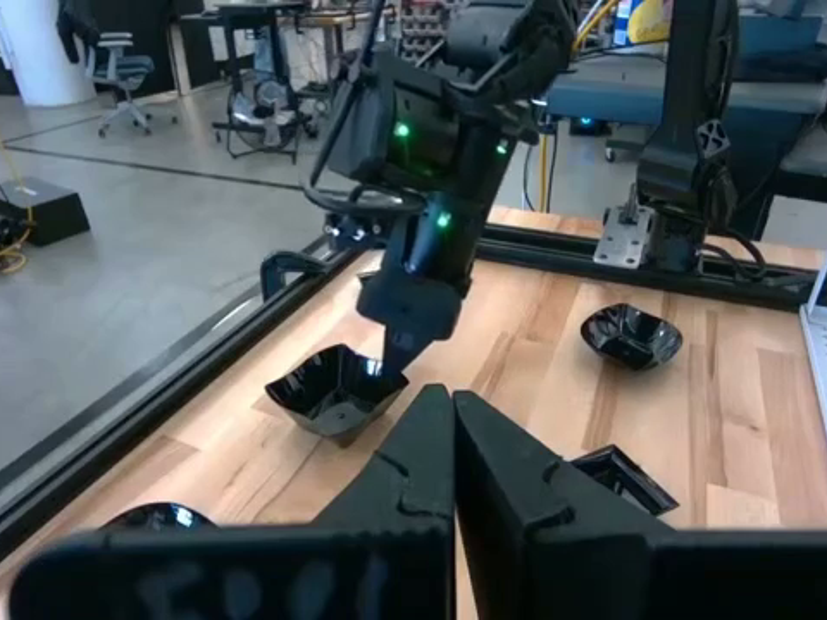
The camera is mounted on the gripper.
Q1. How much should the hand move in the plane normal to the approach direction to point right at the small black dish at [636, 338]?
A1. right: 8in, down: 5in

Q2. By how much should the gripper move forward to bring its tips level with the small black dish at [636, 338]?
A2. 15in

